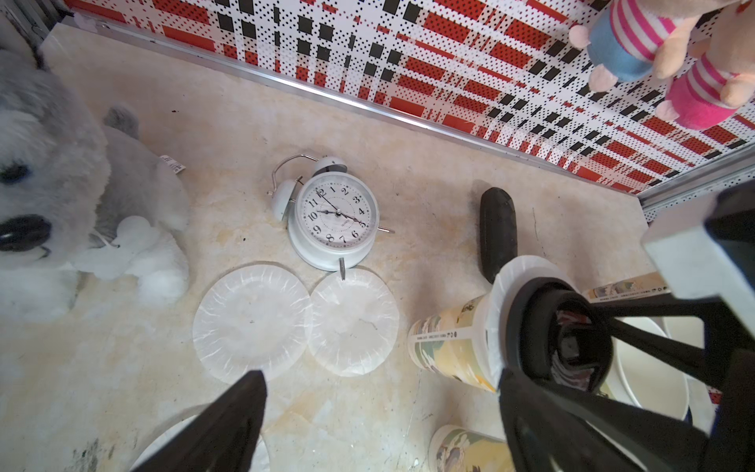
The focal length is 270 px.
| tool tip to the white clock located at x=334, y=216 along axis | 237 mm |
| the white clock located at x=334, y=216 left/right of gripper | Left |
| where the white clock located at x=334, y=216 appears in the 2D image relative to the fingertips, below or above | Above |
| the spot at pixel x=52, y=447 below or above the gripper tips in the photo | Below |
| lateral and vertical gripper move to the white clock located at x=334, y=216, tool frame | Left by 57 mm, down by 43 mm |
